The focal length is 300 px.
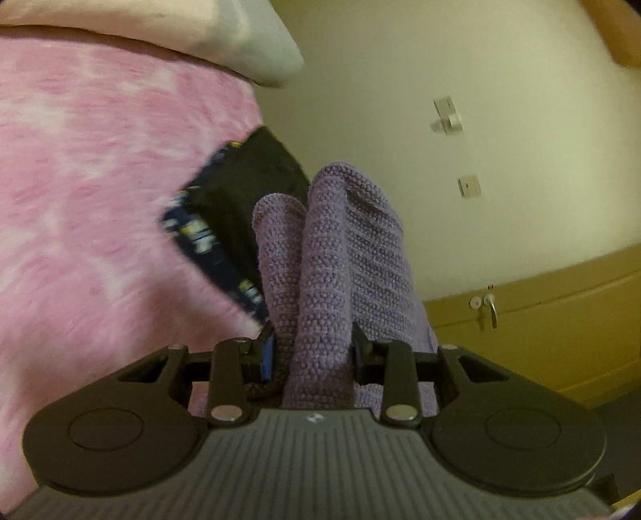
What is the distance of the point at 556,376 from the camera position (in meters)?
1.000

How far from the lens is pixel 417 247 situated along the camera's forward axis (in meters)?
1.348

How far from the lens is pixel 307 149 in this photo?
4.908 ft

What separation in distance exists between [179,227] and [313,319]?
0.315m

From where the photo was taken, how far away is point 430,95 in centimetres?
117.8

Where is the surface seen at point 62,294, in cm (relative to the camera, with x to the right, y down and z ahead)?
(-24.5, 3.7, 21.1)

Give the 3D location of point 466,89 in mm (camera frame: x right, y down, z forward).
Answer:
(702, -773, 1096)

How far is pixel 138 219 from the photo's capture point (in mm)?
315

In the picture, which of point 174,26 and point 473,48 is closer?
point 174,26

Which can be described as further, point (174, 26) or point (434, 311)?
point (434, 311)

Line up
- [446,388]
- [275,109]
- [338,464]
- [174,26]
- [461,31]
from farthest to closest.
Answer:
[275,109] > [461,31] > [174,26] > [446,388] > [338,464]

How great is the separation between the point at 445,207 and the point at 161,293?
4.094 feet

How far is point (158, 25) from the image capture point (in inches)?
10.73

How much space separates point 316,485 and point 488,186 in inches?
55.37

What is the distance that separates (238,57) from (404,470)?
586mm

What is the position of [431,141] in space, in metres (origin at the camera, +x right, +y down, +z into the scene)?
(0.537, -0.530, 1.229)

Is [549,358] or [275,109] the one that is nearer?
[549,358]

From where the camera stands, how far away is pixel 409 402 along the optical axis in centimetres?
6.4

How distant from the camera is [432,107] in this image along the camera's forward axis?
1.191m

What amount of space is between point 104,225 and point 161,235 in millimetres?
82

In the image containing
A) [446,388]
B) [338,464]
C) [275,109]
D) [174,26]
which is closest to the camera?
[338,464]

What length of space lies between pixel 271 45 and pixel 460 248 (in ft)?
3.778

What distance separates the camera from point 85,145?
253 millimetres
